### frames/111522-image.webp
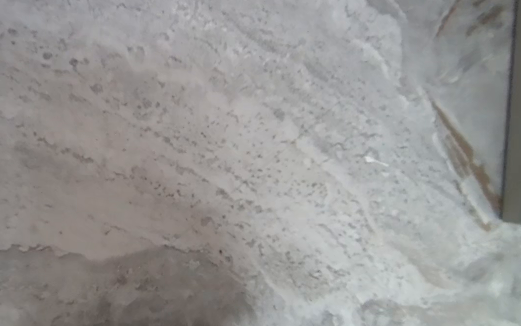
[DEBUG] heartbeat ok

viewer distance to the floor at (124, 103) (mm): 104
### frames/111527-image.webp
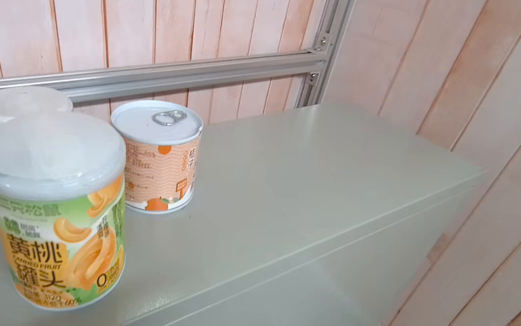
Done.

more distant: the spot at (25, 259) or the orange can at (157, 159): orange can at (157, 159)
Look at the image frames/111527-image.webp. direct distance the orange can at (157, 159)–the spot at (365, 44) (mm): 544
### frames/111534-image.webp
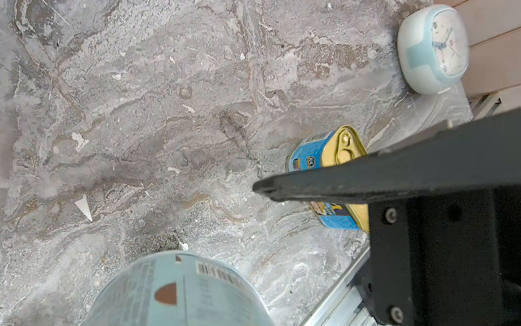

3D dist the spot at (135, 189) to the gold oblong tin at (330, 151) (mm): 185
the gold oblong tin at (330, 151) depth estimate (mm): 338
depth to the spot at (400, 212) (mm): 157
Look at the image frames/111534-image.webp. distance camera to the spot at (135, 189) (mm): 260
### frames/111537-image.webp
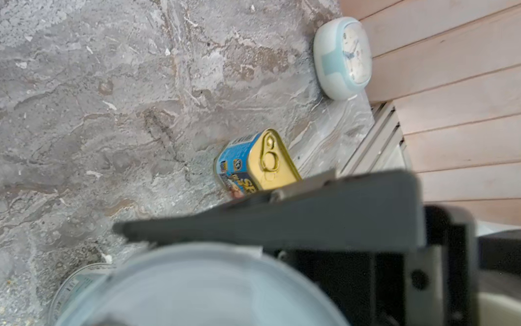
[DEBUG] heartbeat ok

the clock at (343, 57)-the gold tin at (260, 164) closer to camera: gold tin
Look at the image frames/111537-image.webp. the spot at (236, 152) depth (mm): 324
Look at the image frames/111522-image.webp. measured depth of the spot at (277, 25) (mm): 124
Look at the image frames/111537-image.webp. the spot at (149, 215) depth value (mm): 274
